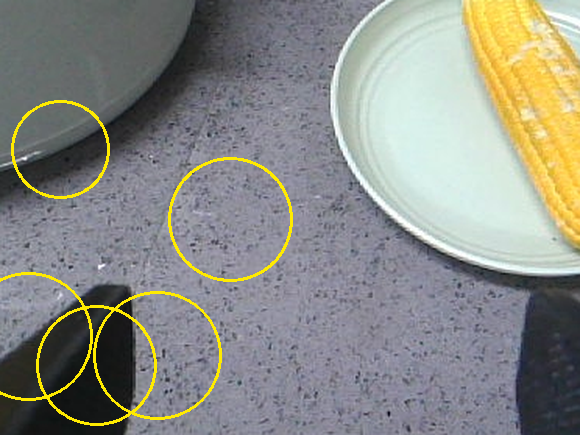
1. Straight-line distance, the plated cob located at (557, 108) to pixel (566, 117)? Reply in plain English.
The actual distance between the plated cob located at (557, 108) and pixel (566, 117) is close to 0.7 cm.
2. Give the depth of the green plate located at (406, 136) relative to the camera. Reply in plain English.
The z-distance from the camera to the green plate located at (406, 136) is 40.2 cm.
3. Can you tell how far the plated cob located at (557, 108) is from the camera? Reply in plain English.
The plated cob located at (557, 108) has a depth from the camera of 35.4 cm.
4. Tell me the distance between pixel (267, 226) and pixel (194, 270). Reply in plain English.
The segment joining pixel (267, 226) and pixel (194, 270) has a length of 4.1 cm.
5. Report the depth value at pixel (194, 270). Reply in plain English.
The estimated depth of pixel (194, 270) from the camera is 37.8 cm.
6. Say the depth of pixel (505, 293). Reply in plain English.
The camera's distance to pixel (505, 293) comes out to 36.4 cm.
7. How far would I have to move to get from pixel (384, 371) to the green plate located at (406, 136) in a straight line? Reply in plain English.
The straight-line distance between pixel (384, 371) and the green plate located at (406, 136) is 12.4 cm.
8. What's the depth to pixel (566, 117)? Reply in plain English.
Looking through the camera, pixel (566, 117) is about 35.1 cm away.
